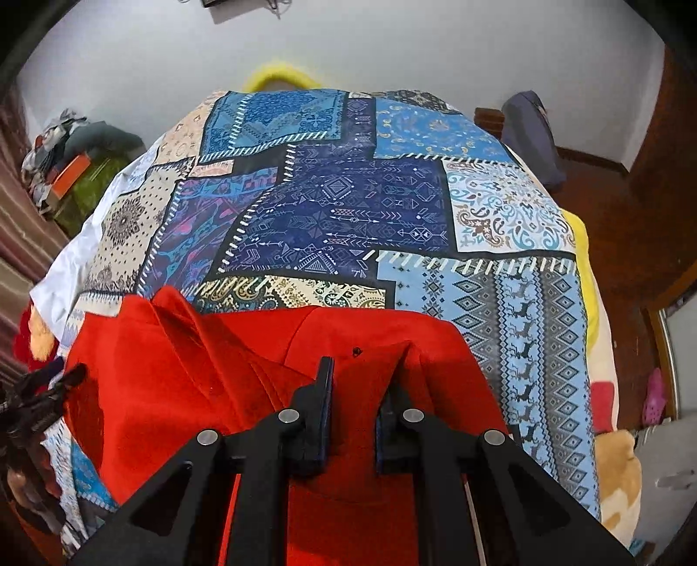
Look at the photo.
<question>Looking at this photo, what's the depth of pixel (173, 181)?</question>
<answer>Its depth is about 36.4 centimetres.</answer>
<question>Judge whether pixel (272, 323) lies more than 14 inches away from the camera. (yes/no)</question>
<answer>No.</answer>
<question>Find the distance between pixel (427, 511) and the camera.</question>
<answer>Pixel (427, 511) sits about 4.3 centimetres away.</answer>
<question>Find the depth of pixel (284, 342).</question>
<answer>It's 14.7 centimetres away.</answer>
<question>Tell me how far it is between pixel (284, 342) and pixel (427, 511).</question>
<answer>Close to 11.9 centimetres.</answer>
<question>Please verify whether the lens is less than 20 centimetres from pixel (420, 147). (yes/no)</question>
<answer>No.</answer>
